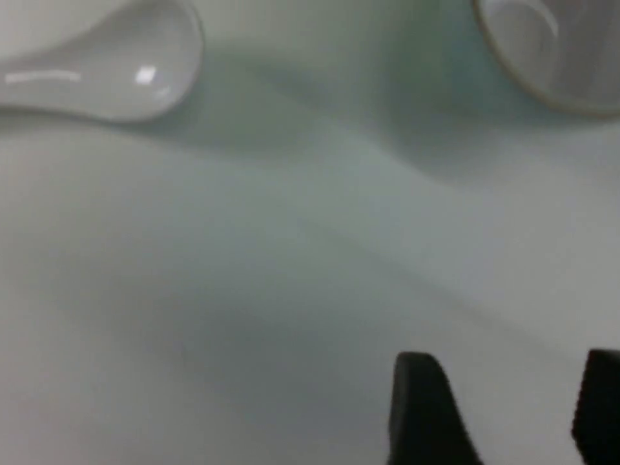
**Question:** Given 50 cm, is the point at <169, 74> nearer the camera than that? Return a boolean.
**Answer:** True

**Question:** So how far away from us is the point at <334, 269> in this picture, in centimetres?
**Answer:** 22.9 cm from the camera.

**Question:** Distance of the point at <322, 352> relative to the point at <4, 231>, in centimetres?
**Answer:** Just about 13.5 cm.

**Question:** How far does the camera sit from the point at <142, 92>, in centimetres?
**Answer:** About 22.9 cm.

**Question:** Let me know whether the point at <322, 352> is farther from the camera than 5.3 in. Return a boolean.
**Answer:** True

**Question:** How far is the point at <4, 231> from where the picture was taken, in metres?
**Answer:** 0.231 m, roughly.

